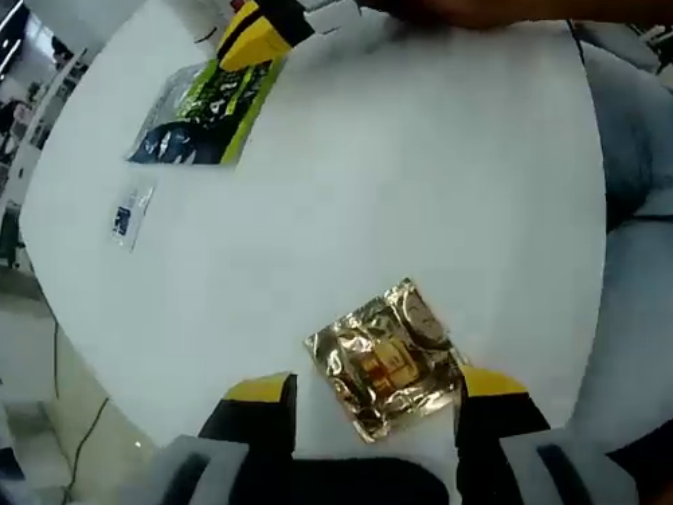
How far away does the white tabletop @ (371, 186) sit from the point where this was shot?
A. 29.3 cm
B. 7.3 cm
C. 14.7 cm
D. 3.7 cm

C.

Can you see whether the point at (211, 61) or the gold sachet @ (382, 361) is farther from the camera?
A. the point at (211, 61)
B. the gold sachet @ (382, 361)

A.

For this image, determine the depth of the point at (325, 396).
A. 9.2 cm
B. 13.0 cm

B.

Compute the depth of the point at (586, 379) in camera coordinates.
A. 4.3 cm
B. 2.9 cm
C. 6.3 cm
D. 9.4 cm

D.

